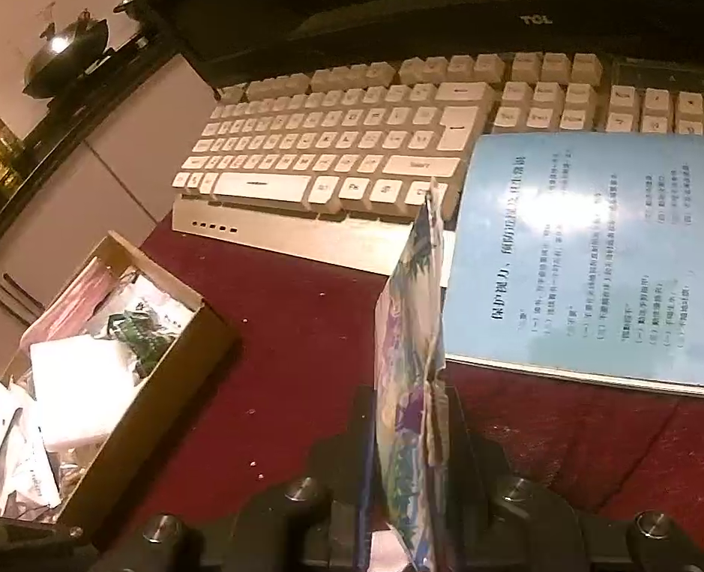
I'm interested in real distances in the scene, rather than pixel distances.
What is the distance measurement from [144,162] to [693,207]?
1168 mm

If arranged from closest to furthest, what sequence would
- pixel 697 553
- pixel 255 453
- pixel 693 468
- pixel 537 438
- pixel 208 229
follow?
pixel 697 553 → pixel 693 468 → pixel 537 438 → pixel 255 453 → pixel 208 229

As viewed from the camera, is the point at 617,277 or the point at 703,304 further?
the point at 617,277

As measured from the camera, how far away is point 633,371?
0.153m

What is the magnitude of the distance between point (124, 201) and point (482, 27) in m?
1.036

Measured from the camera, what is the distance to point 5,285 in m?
0.845

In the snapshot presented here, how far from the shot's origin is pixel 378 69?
0.308 m

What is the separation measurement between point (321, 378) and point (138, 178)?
3.395 ft

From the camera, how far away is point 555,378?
0.175 meters

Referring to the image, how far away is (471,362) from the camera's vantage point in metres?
0.197

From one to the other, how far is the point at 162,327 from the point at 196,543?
0.712 feet

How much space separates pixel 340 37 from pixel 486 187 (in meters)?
0.184

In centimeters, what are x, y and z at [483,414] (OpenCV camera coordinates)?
(5.4, 5.4, 18.2)

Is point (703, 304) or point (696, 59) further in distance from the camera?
point (696, 59)

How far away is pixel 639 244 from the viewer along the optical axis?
16.3 cm

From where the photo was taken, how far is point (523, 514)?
0.223 feet

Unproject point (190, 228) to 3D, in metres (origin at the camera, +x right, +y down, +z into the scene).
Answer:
(-0.142, -0.050, 0.385)

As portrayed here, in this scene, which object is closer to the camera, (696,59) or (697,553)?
(697,553)

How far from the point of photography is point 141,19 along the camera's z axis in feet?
4.016

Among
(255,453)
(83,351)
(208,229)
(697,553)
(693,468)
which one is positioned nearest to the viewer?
(697,553)

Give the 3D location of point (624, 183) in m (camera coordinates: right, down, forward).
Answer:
(0.118, -0.045, 0.173)

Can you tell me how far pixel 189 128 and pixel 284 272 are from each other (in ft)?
3.324

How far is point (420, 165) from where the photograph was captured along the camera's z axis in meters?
0.252
